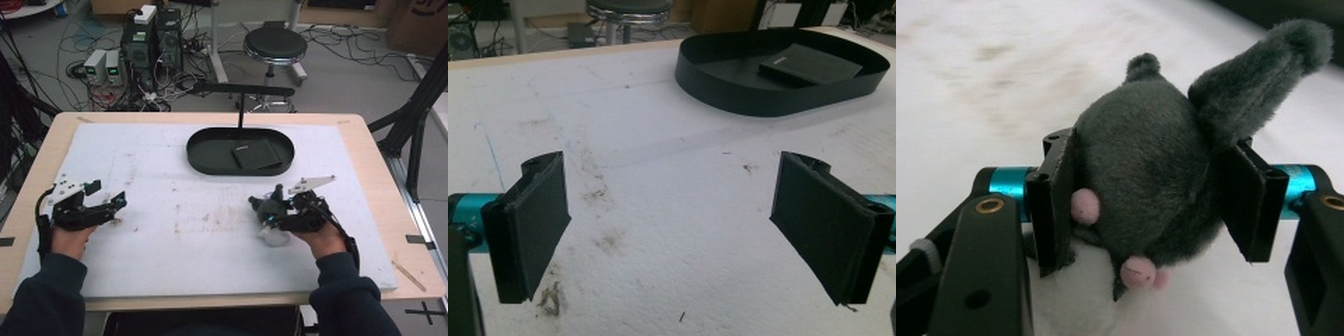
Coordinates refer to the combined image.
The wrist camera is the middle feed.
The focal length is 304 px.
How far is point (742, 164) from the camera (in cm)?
24.3
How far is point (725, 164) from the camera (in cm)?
24.1
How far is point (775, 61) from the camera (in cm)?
41.1
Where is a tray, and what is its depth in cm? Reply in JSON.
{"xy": [738, 105], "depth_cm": 30.1}
